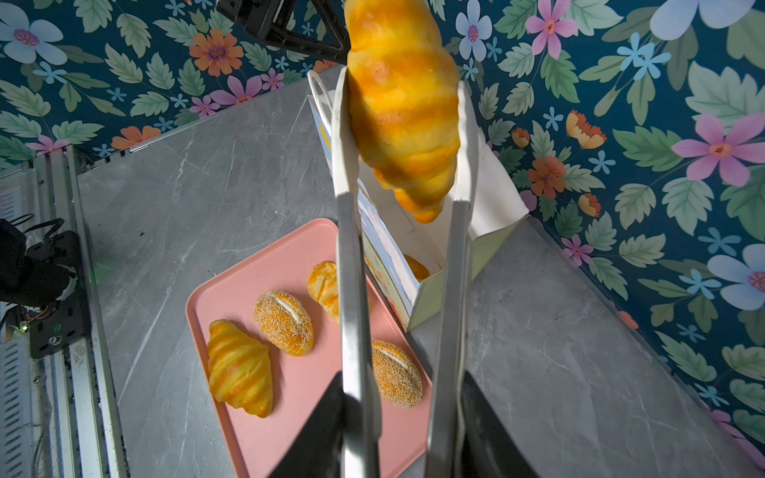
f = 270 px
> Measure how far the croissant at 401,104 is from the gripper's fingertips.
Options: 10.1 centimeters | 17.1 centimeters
10.1 centimeters
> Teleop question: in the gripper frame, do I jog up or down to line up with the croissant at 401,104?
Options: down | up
up
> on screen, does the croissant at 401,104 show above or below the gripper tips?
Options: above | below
above
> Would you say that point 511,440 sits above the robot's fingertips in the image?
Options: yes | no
no
